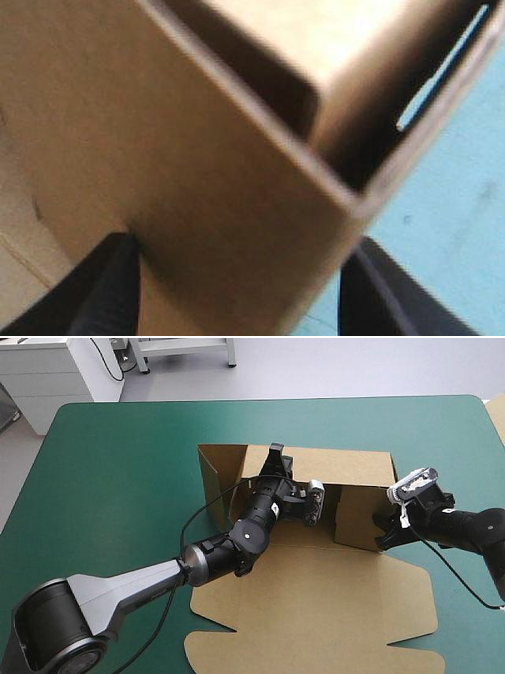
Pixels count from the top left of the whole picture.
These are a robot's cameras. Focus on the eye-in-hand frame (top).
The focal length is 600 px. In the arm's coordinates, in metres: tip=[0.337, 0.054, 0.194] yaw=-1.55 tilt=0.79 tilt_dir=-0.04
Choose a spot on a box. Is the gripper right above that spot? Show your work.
Box: pixel (210, 99)
Going straight down, the gripper lands at: (239, 277)
Error right in the image ≈ -0.008 m
Error up in the image ≈ 0.008 m
Image right, in the arm's axes = (cos(yaw), sin(yaw)) = (cos(-1.55), sin(-1.55)) = (0.021, -1.000)
Image up, in the arm's axes = (-sin(yaw), cos(yaw)) = (1.000, 0.021)
Move = error right · image right + error up · image up = -0.008 · (0.021, -1.000) + 0.008 · (1.000, 0.021) = (0.008, 0.008) m
Goal = tip + move = (0.337, 0.054) + (0.008, 0.008) = (0.345, 0.062) m
Distance to move = √(0.008² + 0.008²) = 0.011 m
Lined up (within 0.02 m)? 0.011 < 0.02, so yes
